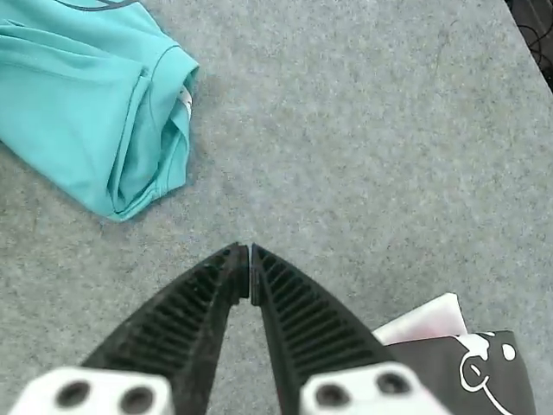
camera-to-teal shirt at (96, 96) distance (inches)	10.7
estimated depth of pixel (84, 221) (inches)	10.7
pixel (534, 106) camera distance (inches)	14.3
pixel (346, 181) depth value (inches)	12.5
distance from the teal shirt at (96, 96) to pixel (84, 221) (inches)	3.4
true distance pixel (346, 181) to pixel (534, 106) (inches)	7.9
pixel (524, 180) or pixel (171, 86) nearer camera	pixel (171, 86)
